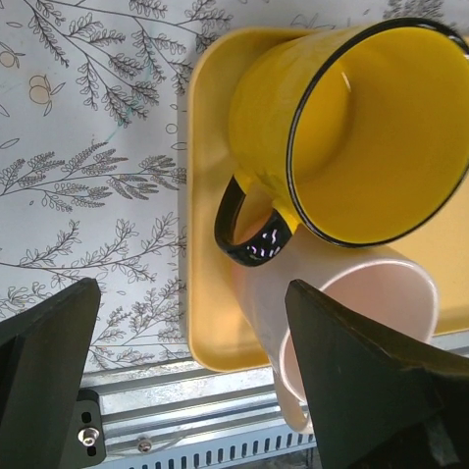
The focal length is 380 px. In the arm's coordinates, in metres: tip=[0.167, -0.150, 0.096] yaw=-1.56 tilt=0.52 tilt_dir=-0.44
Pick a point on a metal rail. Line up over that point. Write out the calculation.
Metal rail: at (179, 430)
Going straight down, the gripper lands at: (156, 210)
Gap right in the image ≈ 0.011 m
Gap up in the image ≈ -0.190 m
Image right, in the arm's axes = (cos(yaw), sin(yaw)) = (cos(-1.56), sin(-1.56)) = (0.011, -1.000)
Image up, in the arm's axes = (-sin(yaw), cos(yaw)) = (1.000, 0.011)
Move = gap right * image right + gap up * image up = 0.011 * (0.011, -1.000) + (-0.190) * (1.000, 0.011) = (-0.190, -0.013) m
New position = tip + move = (0.167, -0.150) + (-0.190, -0.013) = (-0.023, -0.163) m
Length of the move = sqrt((-0.190)^2 + (-0.013)^2) = 0.190 m
Lined up before moving (within 0.02 m)? 0.190 >= 0.02, so no
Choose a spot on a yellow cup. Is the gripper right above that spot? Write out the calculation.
Yellow cup: at (355, 126)
Going straight down, the gripper lands at: (156, 210)
Gap right in the image ≈ 0.115 m
Gap up in the image ≈ 0.049 m
Image right, in the arm's axes = (cos(yaw), sin(yaw)) = (cos(-1.56), sin(-1.56)) = (0.011, -1.000)
Image up, in the arm's axes = (-sin(yaw), cos(yaw)) = (1.000, 0.011)
Move = gap right * image right + gap up * image up = 0.115 * (0.011, -1.000) + 0.049 * (1.000, 0.011) = (0.050, -0.114) m
New position = tip + move = (0.167, -0.150) + (0.050, -0.114) = (0.217, -0.264) m
Length of the move = sqrt(0.050^2 + (-0.114)^2) = 0.124 m
Lined up (within 0.02 m)? 0.124 >= 0.02, so no
